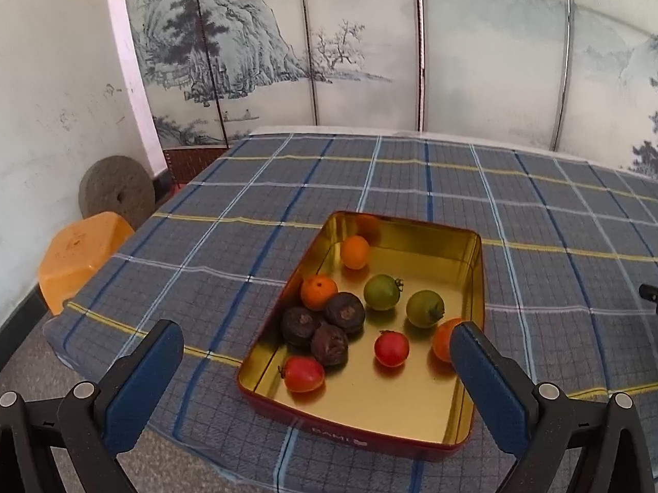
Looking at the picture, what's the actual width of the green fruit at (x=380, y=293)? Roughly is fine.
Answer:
4 cm
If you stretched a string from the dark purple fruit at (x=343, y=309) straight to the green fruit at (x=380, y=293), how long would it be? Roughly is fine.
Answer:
4 cm
